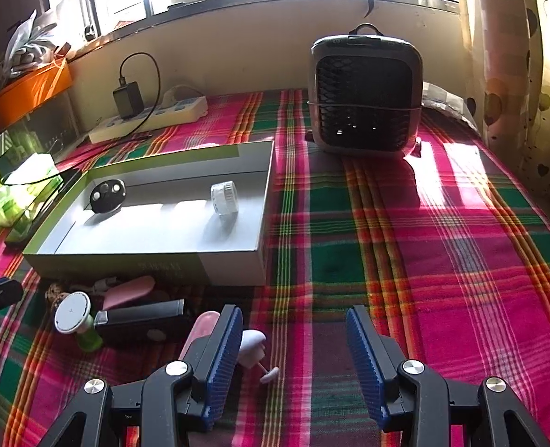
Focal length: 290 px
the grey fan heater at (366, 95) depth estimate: 0.249 metres
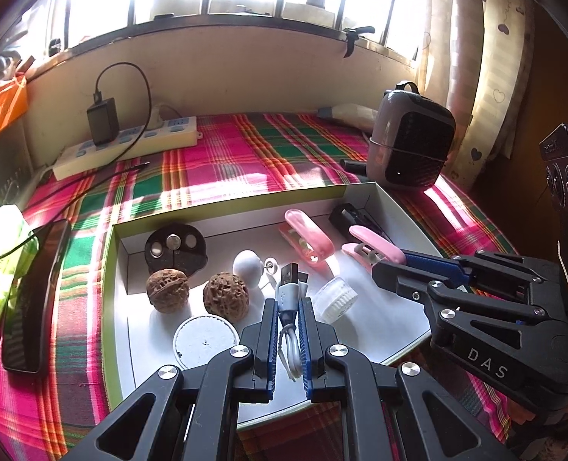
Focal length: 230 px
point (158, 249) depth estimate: 0.149 metres
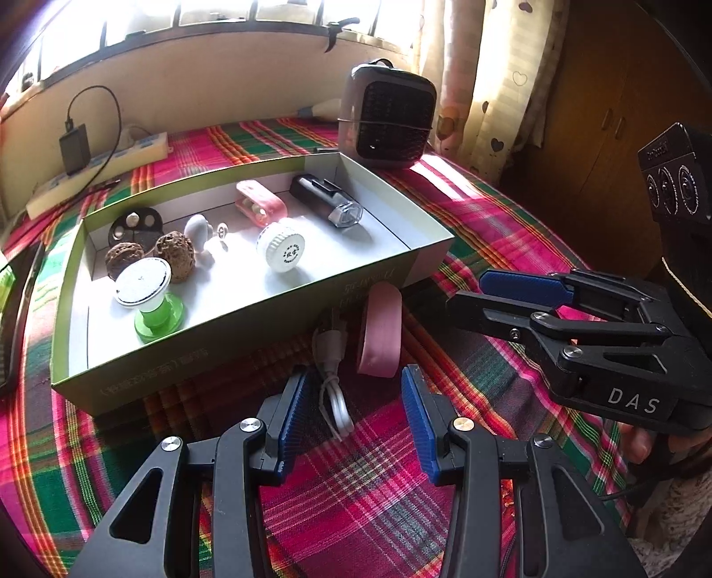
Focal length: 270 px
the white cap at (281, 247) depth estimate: 0.151 metres
